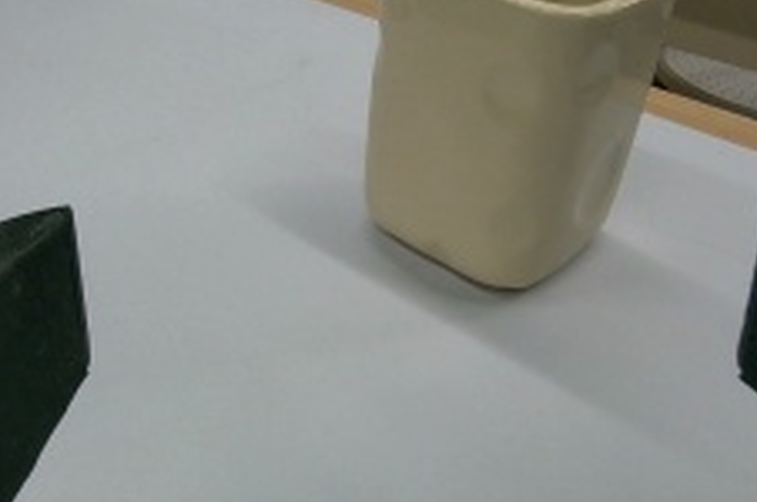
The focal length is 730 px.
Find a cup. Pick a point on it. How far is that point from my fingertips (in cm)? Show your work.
Where the fingertips would meet: at (408, 232), depth ≈ 11.2 cm
Cup: at (510, 78), depth ≈ 21.5 cm
Forward = object depth − fingertip depth = 21.5 − 11.2 = 10.3 cm
Right of the fingertips ≈ 3.8 cm
Down from the fingertips ≈ -3.9 cm
Distance = √(forward² + right² + down²) = √(10.3² + 3.8² + (-3.9)²) = 11.7 cm
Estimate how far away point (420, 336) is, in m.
0.24
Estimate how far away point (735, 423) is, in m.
0.21
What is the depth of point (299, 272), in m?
0.26
